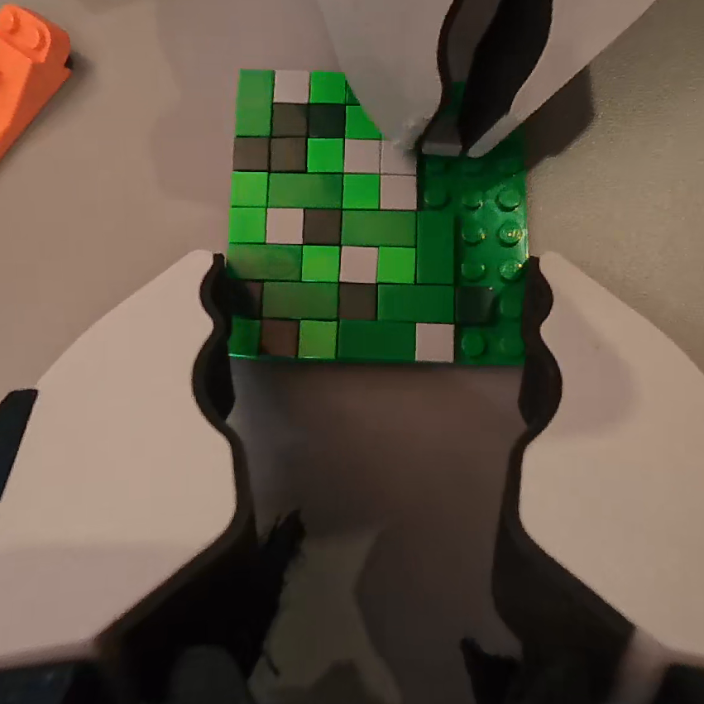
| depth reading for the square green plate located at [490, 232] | 14.1 cm |
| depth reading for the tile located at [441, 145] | 13.4 cm |
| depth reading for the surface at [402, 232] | 14.0 cm |
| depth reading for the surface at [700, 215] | 14.2 cm |
